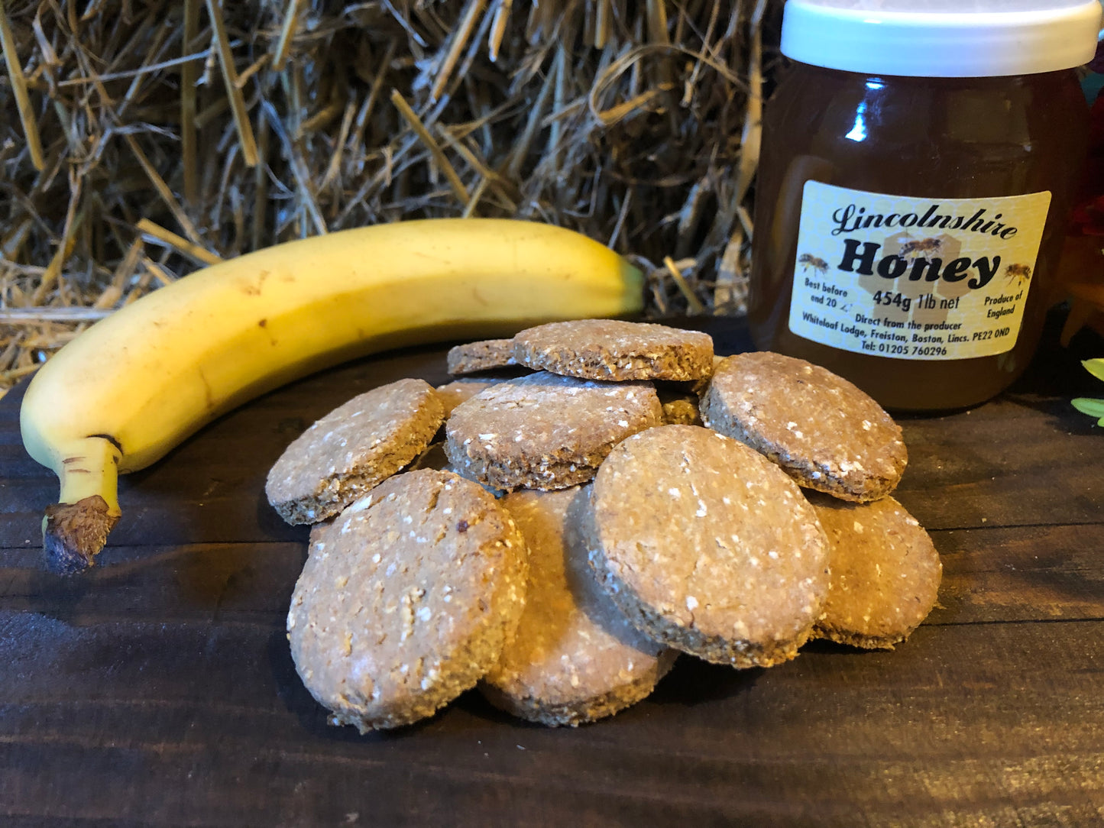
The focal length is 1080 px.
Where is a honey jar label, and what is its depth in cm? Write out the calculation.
Position in the image: (913, 272)
Edge pixels: (794, 276), (1034, 265)
Apparent size = √((1034 − 794)² + (276 − 265)²) = 240 px
Actual size ≈ 5.5 cm
Distance from the camera = focal length × actual size ÷ apparent size = 1080 × 5.5 ÷ 240 = 24.8 cm
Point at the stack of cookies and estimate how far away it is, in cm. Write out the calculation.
Position in the image: (592, 525)
Edge pixels: (310, 557), (890, 491)
Apparent size = √((890 − 310)² + (557 − 491)²) = 584 px
Actual size ≈ 11.1 cm
Distance from the camera = focal length × actual size ÷ apparent size = 1080 × 11.1 ÷ 584 = 20.5 cm
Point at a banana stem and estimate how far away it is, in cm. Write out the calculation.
Position in the image: (82, 505)
Edge pixels: (63, 574), (101, 438)
Apparent size = √((101 − 63)² + (574 − 438)²) = 141 px
Actual size ≈ 2.9 cm
Distance from the camera = focal length × actual size ÷ apparent size = 1080 × 2.9 ÷ 141 = 22.2 cm
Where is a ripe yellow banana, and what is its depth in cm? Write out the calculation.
Position in the image: (285, 337)
Edge pixels: (24, 439), (581, 237)
Apparent size = √((581 − 24)² + (439 − 237)²) = 592 px
Actual size ≈ 15.7 cm
Distance from the camera = focal length × actual size ÷ apparent size = 1080 × 15.7 ÷ 592 = 28.6 cm
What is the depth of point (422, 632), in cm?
18.9
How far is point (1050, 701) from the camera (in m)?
0.198
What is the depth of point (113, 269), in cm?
37.8
